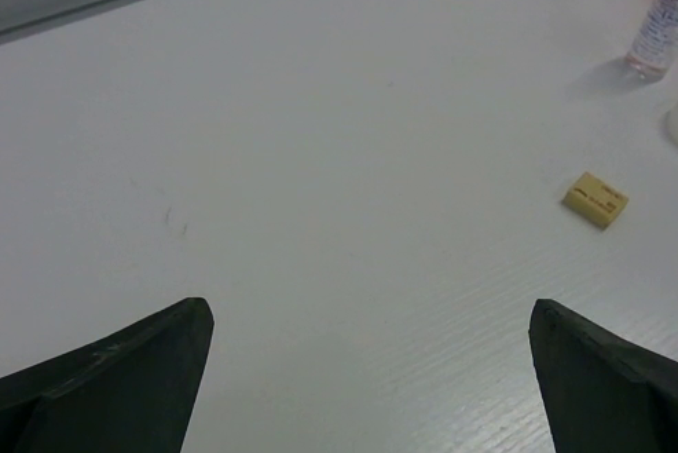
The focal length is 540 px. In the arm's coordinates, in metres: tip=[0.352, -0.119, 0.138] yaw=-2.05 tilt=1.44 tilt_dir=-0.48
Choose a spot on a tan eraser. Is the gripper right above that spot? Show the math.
Tan eraser: at (597, 201)
Where the gripper would land: (379, 431)
Gap right in the image ≈ 0.130 m
Gap up in the image ≈ 0.132 m
Image right, in the arm's axes = (cos(yaw), sin(yaw)) = (cos(-2.05), sin(-2.05)) = (-0.461, -0.887)
Image up, in the arm's axes = (-sin(yaw), cos(yaw)) = (0.887, -0.461)
Move = gap right × image right + gap up × image up = 0.130 × (-0.461, -0.887) + 0.132 × (0.887, -0.461) = (0.057, -0.176) m
Goal = tip + move = (0.352, -0.119) + (0.057, -0.176) = (0.409, -0.295) m
Length of the move = √(0.057² + (-0.176)²) = 0.185 m
Lined up (within 0.02 m)? 0.185 ≥ 0.02, so no
